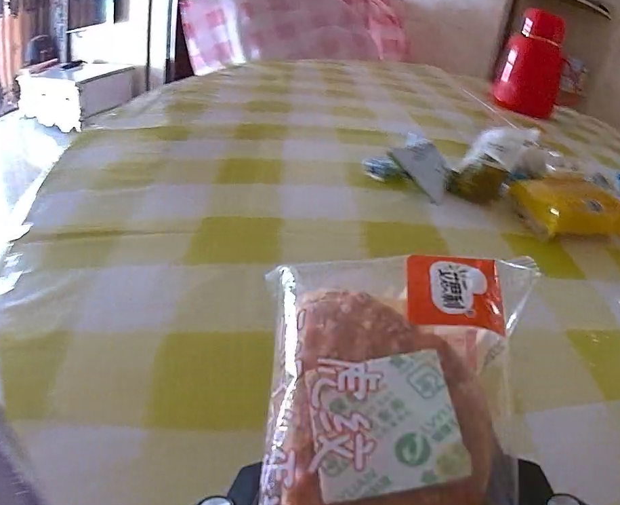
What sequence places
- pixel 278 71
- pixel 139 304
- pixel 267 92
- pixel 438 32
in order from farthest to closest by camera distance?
pixel 438 32, pixel 278 71, pixel 267 92, pixel 139 304

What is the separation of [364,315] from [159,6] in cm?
298.8

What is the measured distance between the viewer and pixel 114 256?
25.1cm

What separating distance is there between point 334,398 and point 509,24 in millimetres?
1548

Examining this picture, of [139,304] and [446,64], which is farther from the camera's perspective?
[446,64]

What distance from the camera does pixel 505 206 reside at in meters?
0.356

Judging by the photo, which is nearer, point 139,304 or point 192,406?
point 192,406

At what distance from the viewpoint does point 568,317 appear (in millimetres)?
229

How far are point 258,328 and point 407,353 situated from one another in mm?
129

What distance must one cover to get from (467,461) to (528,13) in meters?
0.901

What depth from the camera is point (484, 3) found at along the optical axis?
3.875 feet

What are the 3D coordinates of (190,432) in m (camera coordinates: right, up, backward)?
(-0.051, -0.069, -0.154)

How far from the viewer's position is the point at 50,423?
150 mm

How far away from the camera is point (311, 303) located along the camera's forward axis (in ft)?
0.325

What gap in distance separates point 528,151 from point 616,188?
0.255 metres

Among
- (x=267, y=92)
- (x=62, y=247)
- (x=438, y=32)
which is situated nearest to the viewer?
(x=62, y=247)

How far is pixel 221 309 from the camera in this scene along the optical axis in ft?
0.704

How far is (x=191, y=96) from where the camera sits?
0.599 m

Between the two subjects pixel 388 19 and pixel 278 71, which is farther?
pixel 388 19

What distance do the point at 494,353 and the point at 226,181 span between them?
0.293 meters

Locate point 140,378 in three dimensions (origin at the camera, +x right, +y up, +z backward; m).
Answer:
(-0.079, -0.053, -0.175)

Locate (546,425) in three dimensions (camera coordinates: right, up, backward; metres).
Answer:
(0.109, -0.079, -0.161)

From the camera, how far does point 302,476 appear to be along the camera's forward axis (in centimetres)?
7.2
